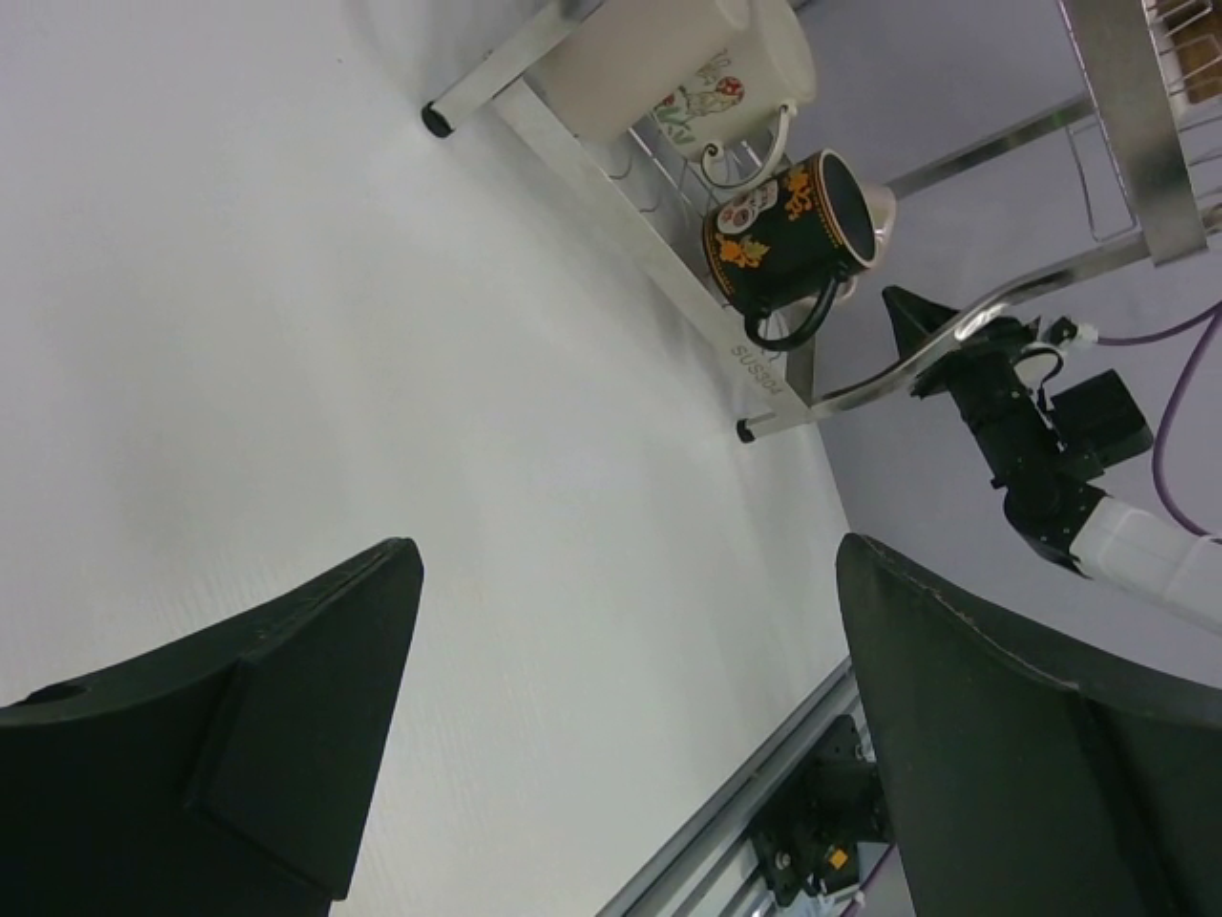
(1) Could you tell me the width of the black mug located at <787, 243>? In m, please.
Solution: 0.138m
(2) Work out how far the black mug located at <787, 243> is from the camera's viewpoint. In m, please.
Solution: 0.589m
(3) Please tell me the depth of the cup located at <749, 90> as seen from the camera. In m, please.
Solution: 0.582m
